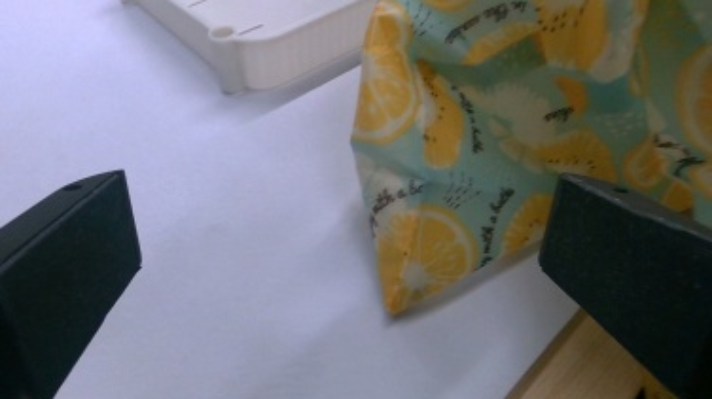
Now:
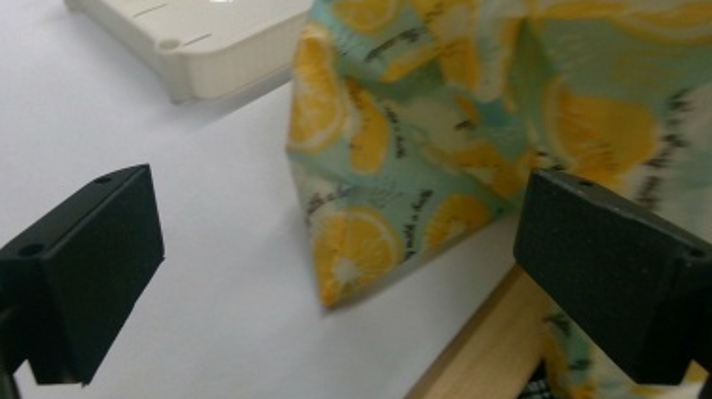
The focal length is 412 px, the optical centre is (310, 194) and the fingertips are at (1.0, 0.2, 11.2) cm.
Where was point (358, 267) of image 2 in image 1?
[429, 273]
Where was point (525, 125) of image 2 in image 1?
[647, 111]
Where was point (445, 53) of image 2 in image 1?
[550, 27]
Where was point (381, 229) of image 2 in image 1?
[456, 231]
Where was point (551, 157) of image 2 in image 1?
[681, 149]
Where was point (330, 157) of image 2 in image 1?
[402, 149]
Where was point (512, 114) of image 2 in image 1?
[635, 96]
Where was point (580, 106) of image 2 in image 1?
out of view
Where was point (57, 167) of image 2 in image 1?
[107, 158]
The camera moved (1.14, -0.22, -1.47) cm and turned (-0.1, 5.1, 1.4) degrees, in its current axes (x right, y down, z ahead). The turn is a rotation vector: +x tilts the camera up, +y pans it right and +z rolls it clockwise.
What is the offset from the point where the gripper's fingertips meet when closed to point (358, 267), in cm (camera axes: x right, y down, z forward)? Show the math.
Same point in image 1: (429, 273)
Lens distortion: small
With the camera's turn undone = (429, 273) rotated by (0.1, -5.1, -1.4) degrees = (392, 268)
Disparity in x = 392 - 358 = 34 px
Pixels from centre = 392 - 310 = 82 px
Depth = (focal length · move right - pixels from centre · move ahead) / disparity = (412 · 1.14 - 82 · (-1.47)) / 34 = (469.68 - (-120.54)) / 34 = 590.22 / 34 = 17.4 cm
Right of the camera = (x - centre x) · depth / focal length = (358 - 310) · 17.4 / 412 = 2.0 cm
Down from the camera = (y - centre y) · depth / focal length = (267 - 194) · 17.4 / 412 = 3.1 cm
From the fingertips = (right, down, depth) - fingertips = (2.0, 3.1, 17.4) - (1.0, 0.2, 11.2) = (1.0, 2.9, 6.2) cm
Between the fingers? no
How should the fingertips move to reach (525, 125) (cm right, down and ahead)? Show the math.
Same point in image 1: (647, 111)
Lens distortion: small
With the camera's turn undone = (647, 111) rotated by (0.1, -5.1, -1.4) degrees = (588, 108)
Disparity in x = 588 - 525 = 63 px
Pixels from centre = 588 - 310 = 278 px
Depth = (focal length · move right - pixels from centre · move ahead) / disparity = (412 · 1.14 - 278 · (-1.47)) / 63 = (469.68 - (-408.66)) / 63 = 878.34 / 63 = 13.9 cm
Right of the camera = (x - centre x) · depth / focal length = (525 - 310) · 13.9 / 412 = 7.3 cm
Down from the camera = (y - centre y) · depth / focal length = (125 - 194) · 13.9 / 412 = -2.3 cm
From the fingertips = (right, down, depth) - fingertips = (7.3, -2.3, 13.9) - (1.0, 0.2, 11.2) = (6.3, -2.5, 2.7) cm
Between the fingers? no
